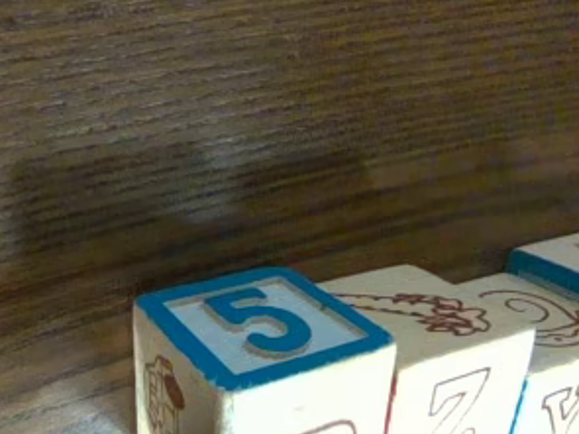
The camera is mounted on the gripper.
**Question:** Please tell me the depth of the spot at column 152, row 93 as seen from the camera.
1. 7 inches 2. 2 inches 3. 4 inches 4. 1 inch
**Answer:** 3

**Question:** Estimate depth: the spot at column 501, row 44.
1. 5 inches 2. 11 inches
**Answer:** 1

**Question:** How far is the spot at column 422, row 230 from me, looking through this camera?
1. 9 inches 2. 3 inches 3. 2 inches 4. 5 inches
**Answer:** 4

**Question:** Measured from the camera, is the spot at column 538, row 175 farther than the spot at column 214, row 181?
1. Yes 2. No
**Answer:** 1

